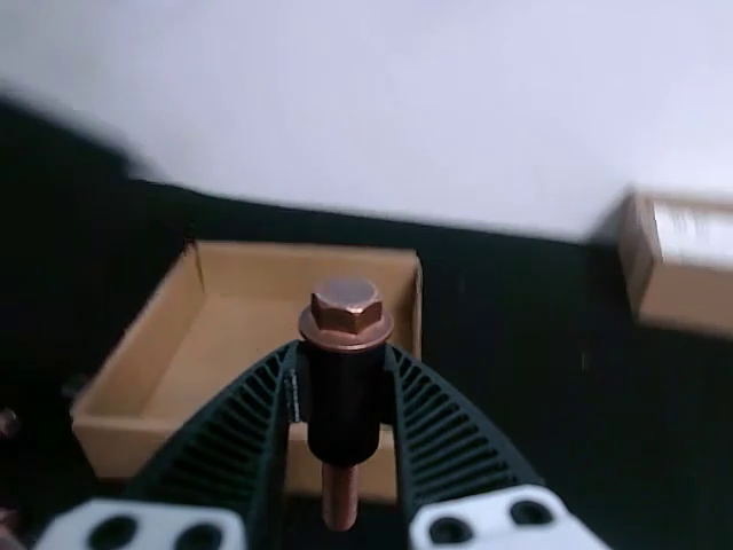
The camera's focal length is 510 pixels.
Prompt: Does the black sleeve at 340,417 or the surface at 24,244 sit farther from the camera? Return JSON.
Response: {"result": "surface at 24,244"}

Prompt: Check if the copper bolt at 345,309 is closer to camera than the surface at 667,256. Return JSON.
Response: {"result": true}

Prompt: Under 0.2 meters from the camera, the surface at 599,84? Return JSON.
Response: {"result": false}

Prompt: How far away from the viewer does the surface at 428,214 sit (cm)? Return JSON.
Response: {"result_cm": 49.2}

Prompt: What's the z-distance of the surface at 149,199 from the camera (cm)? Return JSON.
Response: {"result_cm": 52.8}

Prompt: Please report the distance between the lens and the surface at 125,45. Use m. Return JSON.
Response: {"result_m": 0.469}

